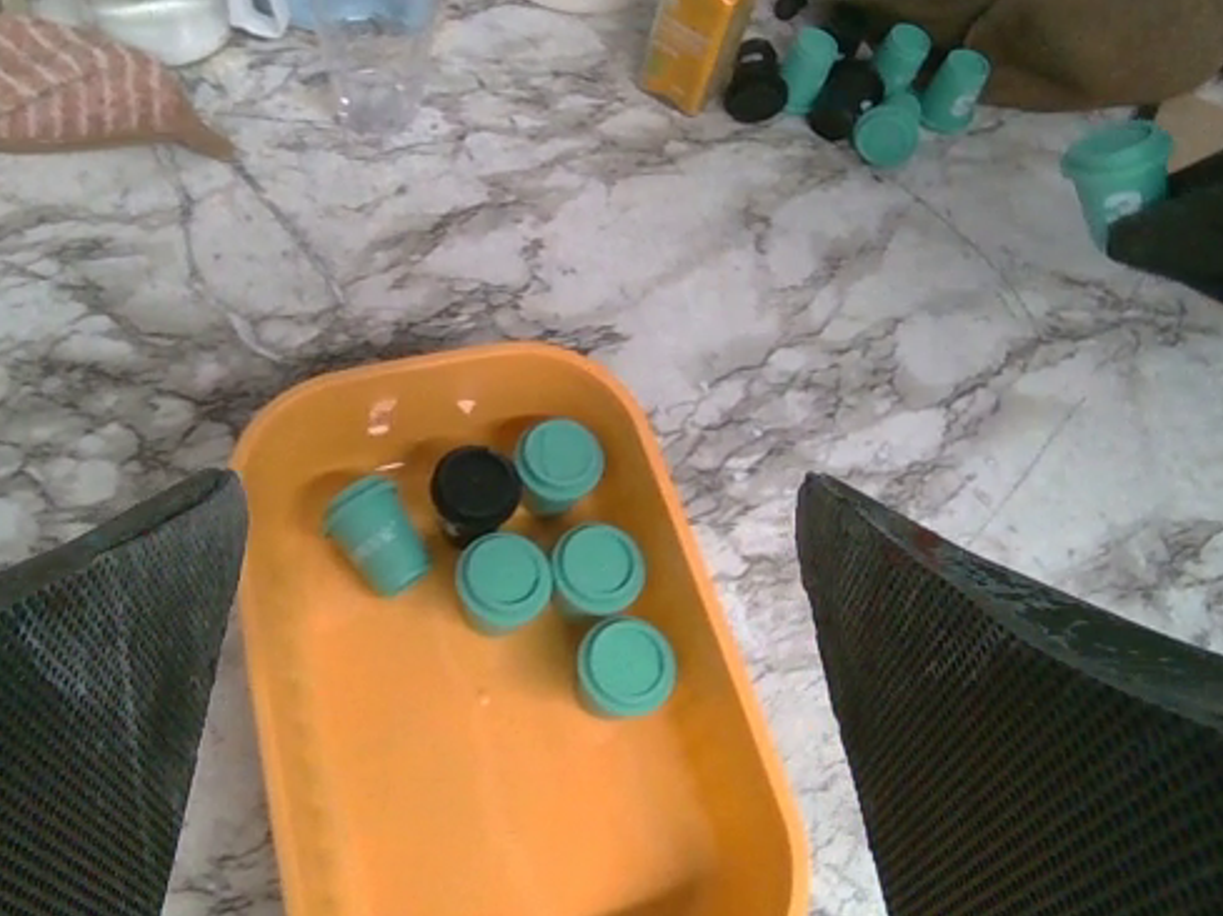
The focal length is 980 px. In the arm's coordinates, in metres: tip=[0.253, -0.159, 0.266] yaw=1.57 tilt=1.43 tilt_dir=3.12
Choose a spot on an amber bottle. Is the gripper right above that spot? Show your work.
Amber bottle: pixel (709, 8)
Going straight down, the gripper lands at: (417, 781)
Gap right in the image ≈ 0.129 m
Gap up in the image ≈ 0.371 m
Image right, in the arm's axes = (cos(yaw), sin(yaw)) = (cos(1.57), sin(1.57)) = (0.001, 1.000)
Image up, in the arm's axes = (-sin(yaw), cos(yaw)) = (-1.000, 0.001)
Move = gap right · image right + gap up · image up = 0.129 · (0.001, 1.000) + 0.371 · (-1.000, 0.001) = (-0.371, 0.129) m
Target = tip + move = (0.253, -0.159) + (-0.371, 0.129) = (-0.118, -0.030) m
Length of the move = √((-0.371)² + 0.129²) = 0.393 m
Lined up (within 0.02 m)? 0.393 ≥ 0.02, so no
